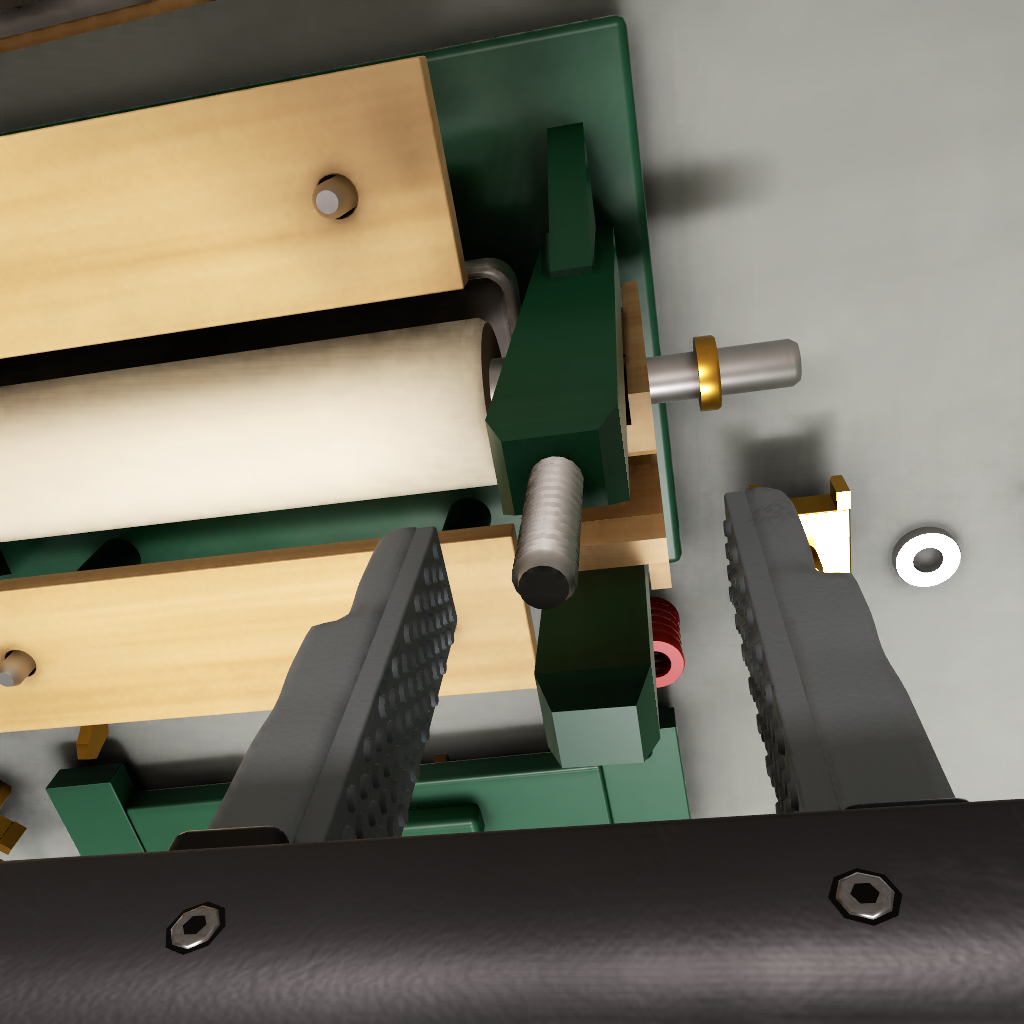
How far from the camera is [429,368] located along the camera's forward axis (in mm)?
231

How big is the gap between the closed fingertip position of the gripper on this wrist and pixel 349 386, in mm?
96

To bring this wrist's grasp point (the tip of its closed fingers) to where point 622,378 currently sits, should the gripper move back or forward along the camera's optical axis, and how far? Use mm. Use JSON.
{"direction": "forward", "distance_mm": 20}

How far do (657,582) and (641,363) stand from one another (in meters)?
0.044

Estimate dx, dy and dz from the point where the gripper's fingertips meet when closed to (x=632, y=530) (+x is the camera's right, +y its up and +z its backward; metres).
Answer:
(0.011, 0.004, -0.024)

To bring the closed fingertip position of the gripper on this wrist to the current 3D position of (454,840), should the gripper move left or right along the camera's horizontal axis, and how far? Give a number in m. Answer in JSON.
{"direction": "left", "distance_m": 0.017}

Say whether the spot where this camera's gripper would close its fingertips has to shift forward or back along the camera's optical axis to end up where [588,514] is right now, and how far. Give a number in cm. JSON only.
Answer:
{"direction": "forward", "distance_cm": 3.0}

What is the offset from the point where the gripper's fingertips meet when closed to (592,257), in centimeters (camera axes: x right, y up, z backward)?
(0.7, 7.0, -6.5)

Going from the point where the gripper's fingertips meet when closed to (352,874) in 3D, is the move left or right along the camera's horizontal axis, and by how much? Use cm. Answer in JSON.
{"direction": "left", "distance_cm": 2.5}

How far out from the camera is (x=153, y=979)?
7.0cm

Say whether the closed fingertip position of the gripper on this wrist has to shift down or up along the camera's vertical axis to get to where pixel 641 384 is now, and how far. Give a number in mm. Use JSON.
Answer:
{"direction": "up", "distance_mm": 32}

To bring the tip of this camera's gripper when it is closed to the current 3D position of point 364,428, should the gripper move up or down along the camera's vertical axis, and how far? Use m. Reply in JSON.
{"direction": "up", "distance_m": 0.029}

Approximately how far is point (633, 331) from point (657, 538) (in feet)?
0.167

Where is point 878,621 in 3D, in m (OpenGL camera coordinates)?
(0.133, -0.040, -0.343)

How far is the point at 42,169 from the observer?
21.8 centimetres

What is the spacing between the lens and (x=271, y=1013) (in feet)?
0.216

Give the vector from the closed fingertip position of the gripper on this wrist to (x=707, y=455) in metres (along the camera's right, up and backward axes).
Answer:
(0.054, 0.027, -0.156)

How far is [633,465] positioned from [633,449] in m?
0.035

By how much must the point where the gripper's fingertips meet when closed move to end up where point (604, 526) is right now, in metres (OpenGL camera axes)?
(0.006, 0.005, -0.026)

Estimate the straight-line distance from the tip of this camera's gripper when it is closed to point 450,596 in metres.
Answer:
0.024
